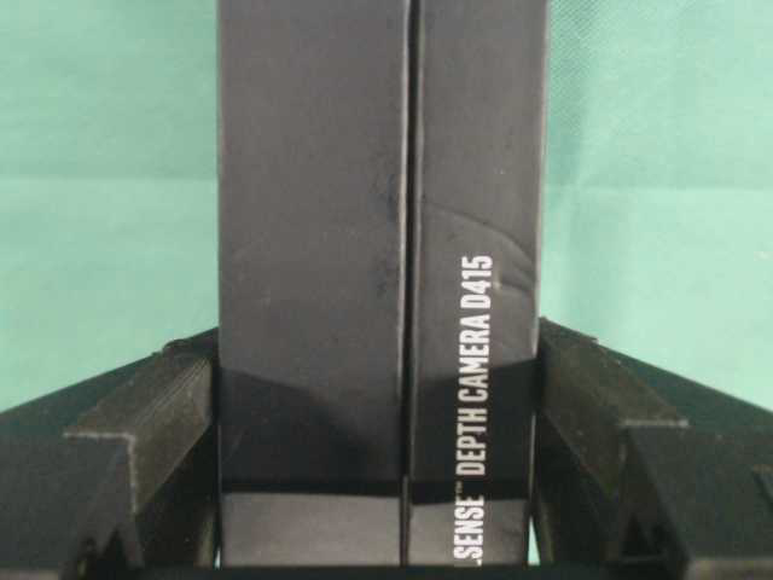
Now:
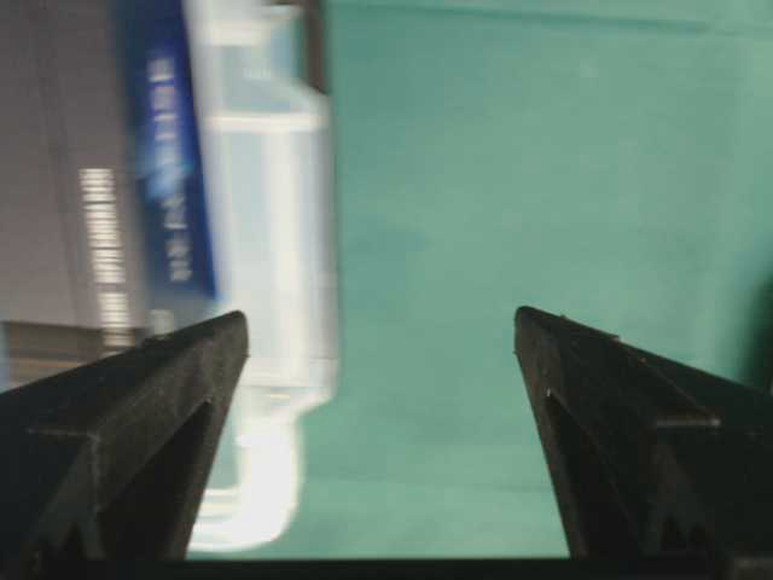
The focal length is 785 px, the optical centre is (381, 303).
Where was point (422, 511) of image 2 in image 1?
out of view
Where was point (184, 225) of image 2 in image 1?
out of view
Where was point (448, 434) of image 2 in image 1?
out of view
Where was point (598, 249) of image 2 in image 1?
out of view
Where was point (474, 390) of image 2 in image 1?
out of view
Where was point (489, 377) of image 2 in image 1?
out of view
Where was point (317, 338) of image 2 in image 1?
out of view
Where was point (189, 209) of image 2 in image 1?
out of view
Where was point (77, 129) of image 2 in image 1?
out of view
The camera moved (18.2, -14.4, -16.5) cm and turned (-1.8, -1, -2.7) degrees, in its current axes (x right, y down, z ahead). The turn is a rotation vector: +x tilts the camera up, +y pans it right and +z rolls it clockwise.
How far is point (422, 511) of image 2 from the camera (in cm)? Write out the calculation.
Same point in image 1: out of view, so can't triangulate
Estimated depth ≈ 42.3 cm
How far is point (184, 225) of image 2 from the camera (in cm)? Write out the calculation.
Same point in image 1: out of view, so can't triangulate
Estimated depth ≈ 28.8 cm
